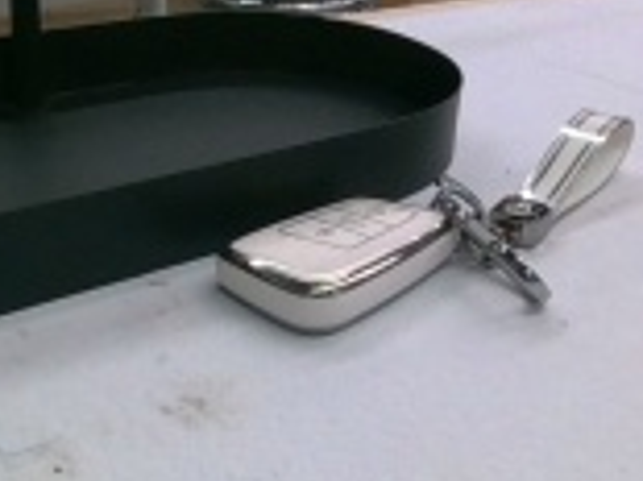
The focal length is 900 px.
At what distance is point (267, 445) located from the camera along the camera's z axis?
7.92 inches

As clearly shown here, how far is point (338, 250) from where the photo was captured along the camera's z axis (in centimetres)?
25.0

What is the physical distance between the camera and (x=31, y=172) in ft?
1.041

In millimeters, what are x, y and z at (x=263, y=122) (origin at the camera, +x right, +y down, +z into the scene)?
(-25, -50, 375)

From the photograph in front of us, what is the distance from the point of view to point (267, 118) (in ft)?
1.243

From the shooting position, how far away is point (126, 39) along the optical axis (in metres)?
0.390

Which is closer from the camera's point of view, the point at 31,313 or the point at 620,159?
the point at 31,313

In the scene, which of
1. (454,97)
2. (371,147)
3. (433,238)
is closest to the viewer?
(433,238)

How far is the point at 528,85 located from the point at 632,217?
5.57 inches

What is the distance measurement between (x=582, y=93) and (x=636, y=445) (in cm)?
25.6

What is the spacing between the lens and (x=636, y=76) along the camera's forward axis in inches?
18.06

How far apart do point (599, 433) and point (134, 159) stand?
0.633 ft

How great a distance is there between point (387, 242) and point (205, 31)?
0.649 feet

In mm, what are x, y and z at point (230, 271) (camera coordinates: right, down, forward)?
(-25, 8, 248)

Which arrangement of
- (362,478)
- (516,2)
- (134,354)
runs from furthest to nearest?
(516,2) → (134,354) → (362,478)

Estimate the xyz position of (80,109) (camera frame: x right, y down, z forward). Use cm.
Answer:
(-10.2, -5.5, 37.2)

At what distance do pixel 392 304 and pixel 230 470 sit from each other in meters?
0.079

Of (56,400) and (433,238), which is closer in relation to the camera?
(56,400)

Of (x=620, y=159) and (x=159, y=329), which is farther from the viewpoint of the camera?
(x=620, y=159)

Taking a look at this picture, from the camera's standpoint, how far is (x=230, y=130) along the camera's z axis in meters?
0.364

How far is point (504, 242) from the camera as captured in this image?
0.269 m

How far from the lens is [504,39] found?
51.3 centimetres
